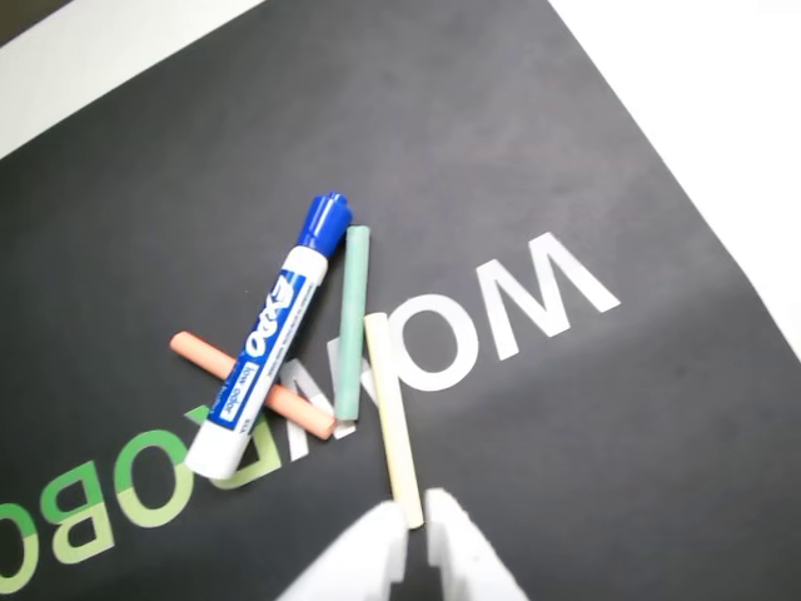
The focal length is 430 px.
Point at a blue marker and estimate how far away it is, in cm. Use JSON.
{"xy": [269, 336], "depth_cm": 16.6}
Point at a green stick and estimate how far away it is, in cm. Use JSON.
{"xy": [353, 319], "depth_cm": 17.7}
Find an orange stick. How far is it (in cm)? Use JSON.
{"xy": [198, 354], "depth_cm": 18.7}
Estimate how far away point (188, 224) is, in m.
0.207
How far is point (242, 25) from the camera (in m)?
0.221
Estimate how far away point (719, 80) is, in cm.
17.8
